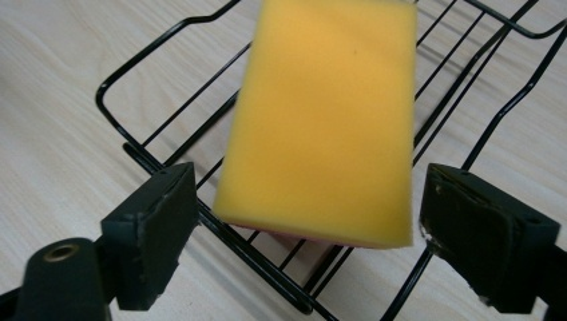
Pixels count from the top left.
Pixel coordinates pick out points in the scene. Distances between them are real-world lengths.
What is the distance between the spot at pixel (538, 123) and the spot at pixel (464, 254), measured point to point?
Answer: 0.173 metres
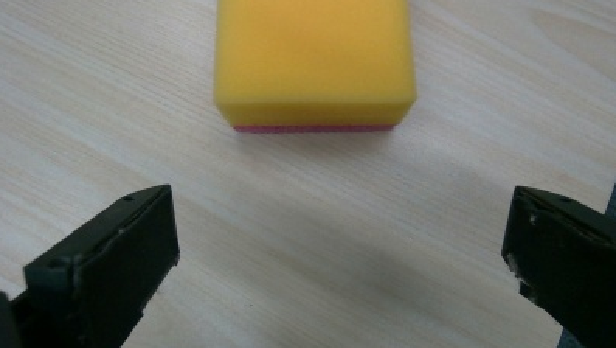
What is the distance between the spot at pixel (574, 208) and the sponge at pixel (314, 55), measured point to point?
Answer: 0.083 metres
